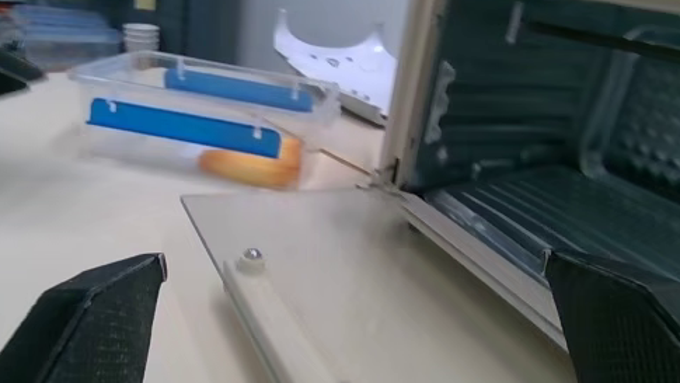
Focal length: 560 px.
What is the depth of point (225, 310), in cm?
28.6
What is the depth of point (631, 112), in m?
0.435
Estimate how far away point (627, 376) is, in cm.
7.5
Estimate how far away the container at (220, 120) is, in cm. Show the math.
Physical size ≈ 18.4 cm
Opposite edges: (82, 97), (320, 138)
Apparent size = sqrt((320 - 82)^2 + (138 - 97)^2) = 242 px
Depth = focal length * physical size / apparent size = 560 * 18.4 / 242 = 42.6 cm
